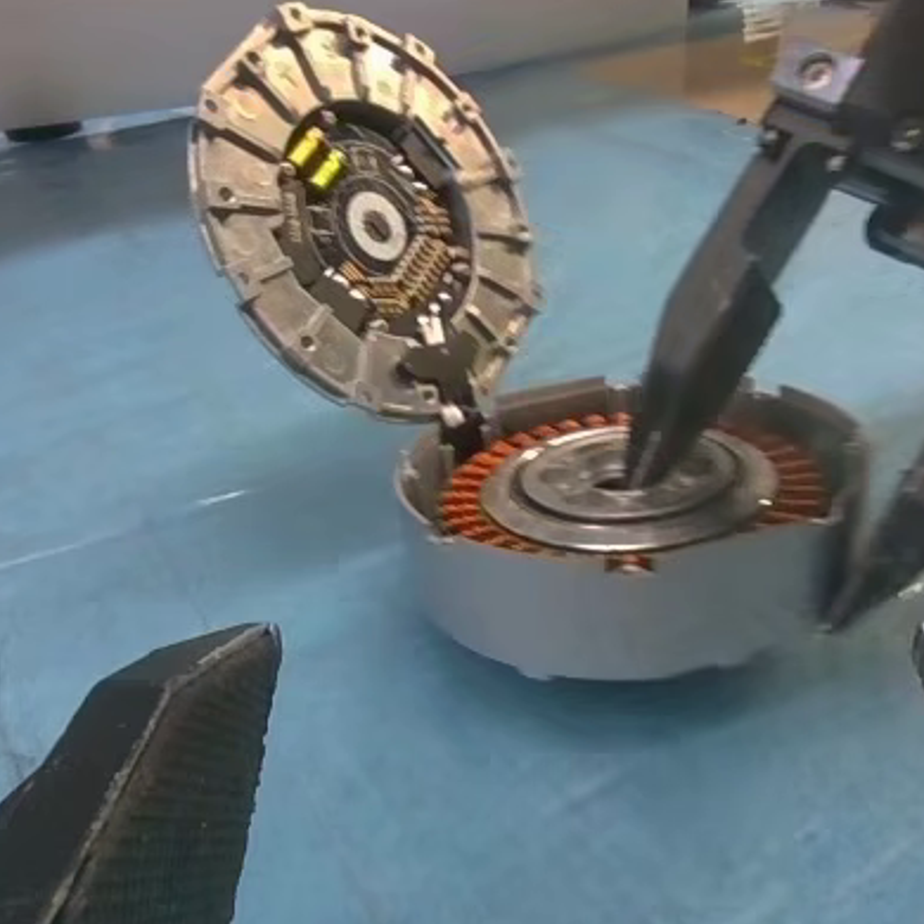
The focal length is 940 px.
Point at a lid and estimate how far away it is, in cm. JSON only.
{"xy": [366, 231], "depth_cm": 19.9}
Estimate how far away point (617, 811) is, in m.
0.161
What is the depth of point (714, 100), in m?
0.563
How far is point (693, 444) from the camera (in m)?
0.189
